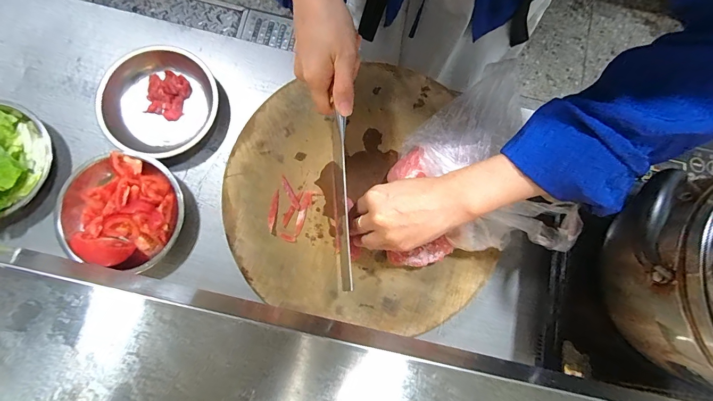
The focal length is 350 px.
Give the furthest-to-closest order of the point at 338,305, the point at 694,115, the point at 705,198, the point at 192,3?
the point at 192,3 → the point at 338,305 → the point at 705,198 → the point at 694,115

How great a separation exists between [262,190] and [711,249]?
0.424m

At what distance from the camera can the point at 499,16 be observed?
0.526m

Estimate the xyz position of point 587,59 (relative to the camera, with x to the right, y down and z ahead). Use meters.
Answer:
(0.885, -0.539, 1.329)

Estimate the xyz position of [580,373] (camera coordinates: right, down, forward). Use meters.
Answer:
(0.246, 0.191, 0.382)

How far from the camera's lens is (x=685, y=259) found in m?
0.287

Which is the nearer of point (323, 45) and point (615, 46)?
point (323, 45)

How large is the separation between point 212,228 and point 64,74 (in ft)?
0.967

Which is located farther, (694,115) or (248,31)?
(248,31)

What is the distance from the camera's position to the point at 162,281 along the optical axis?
1.412 feet

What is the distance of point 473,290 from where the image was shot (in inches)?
16.51

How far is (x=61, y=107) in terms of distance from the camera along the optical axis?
18.10 inches

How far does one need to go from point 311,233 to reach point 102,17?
424 mm

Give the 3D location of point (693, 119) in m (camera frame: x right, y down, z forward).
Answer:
(0.240, -0.057, 0.247)

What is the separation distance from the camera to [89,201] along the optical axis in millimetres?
436

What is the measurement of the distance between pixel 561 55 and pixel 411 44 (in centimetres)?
101.4

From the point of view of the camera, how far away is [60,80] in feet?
1.542

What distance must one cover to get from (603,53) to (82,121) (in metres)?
1.645

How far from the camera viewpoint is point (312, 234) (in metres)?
0.421

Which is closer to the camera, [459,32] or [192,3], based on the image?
[459,32]

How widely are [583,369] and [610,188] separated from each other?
22.9cm

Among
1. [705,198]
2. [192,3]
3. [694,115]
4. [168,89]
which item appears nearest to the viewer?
[694,115]

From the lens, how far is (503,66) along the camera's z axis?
16.06 inches
